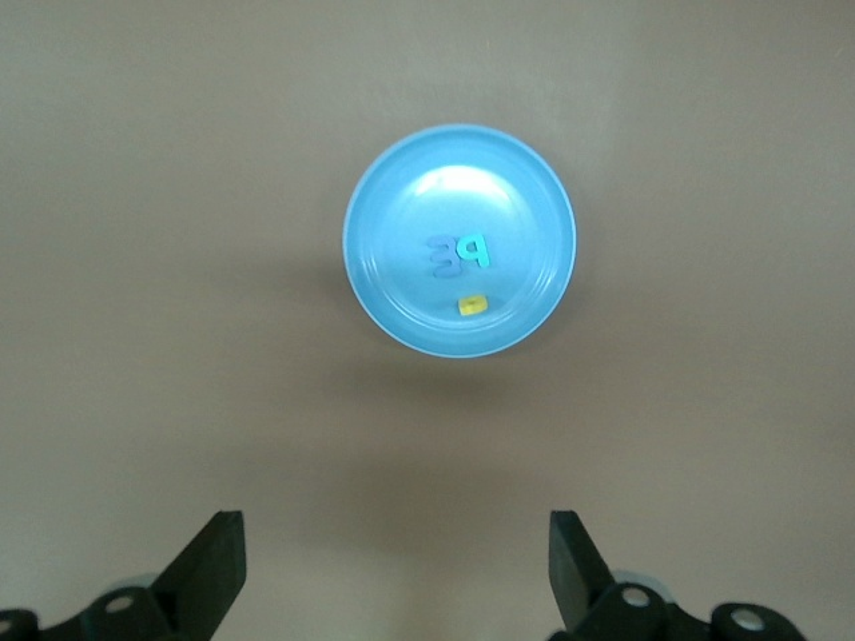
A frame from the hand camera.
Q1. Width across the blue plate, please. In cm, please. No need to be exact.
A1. 20

